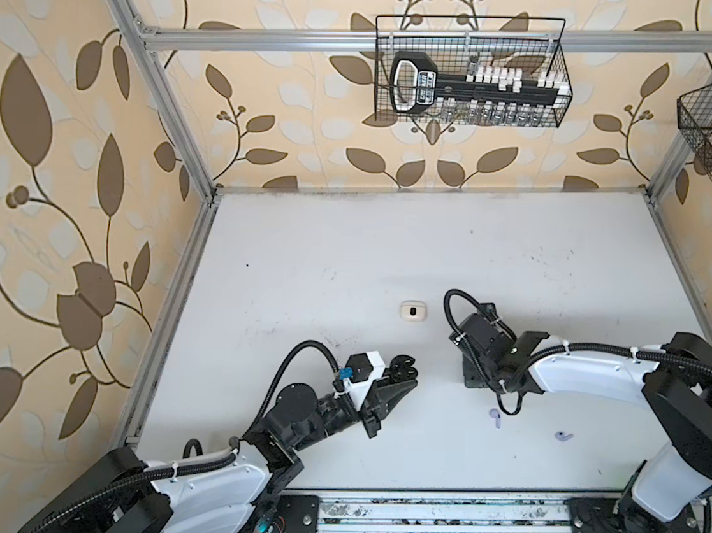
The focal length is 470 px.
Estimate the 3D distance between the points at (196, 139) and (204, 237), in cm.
24.1
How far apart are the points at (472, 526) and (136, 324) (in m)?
0.75
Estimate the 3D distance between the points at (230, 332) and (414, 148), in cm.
59.8
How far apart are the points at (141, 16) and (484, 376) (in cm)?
93.0
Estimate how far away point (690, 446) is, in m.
0.47
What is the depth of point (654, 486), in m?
0.60
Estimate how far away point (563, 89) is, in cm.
84.6
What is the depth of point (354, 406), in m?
0.69
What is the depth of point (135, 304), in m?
0.96
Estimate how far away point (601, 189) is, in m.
1.25
